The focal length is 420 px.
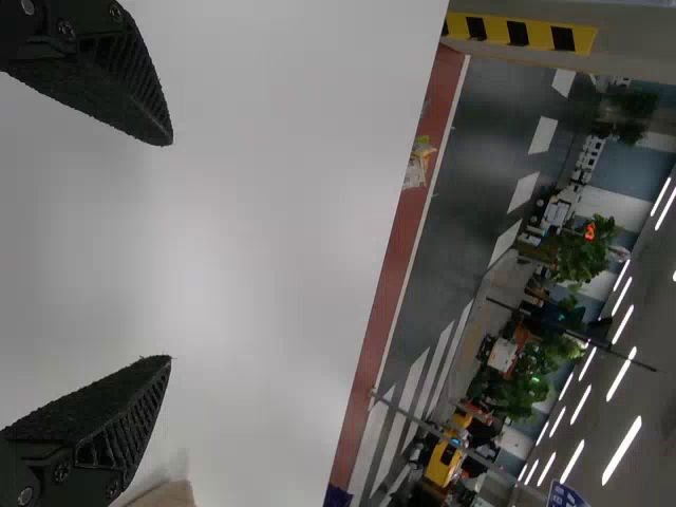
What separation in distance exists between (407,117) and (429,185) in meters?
2.748

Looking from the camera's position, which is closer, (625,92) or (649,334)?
(649,334)

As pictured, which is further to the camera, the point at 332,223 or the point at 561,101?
the point at 561,101

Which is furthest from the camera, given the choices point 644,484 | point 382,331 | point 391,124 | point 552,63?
point 644,484

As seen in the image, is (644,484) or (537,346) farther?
(537,346)

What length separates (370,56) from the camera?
407 mm

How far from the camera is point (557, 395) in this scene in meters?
11.922

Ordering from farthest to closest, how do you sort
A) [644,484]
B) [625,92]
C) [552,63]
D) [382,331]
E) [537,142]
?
1. [625,92]
2. [537,142]
3. [644,484]
4. [382,331]
5. [552,63]

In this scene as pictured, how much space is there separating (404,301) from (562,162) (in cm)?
806.4

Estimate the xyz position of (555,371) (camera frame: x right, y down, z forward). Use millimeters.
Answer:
(6355, 3561, 12015)

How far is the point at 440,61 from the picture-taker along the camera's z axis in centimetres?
249.4

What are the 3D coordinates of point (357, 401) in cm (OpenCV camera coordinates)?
(18.2, 136.9, 371.4)

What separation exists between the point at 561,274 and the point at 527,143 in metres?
3.954

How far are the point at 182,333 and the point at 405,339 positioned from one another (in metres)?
4.064

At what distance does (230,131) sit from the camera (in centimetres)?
30.1

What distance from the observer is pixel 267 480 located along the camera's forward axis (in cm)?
57.1

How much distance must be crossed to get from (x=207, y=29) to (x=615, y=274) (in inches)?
560.24

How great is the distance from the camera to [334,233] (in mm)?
477

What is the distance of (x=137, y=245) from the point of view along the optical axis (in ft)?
0.893

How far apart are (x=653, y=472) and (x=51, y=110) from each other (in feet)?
20.668

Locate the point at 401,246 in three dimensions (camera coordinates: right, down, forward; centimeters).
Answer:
(49.0, -2.1, 315.5)

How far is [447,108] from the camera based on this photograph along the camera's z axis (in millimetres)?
2847

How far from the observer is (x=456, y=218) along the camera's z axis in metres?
4.134
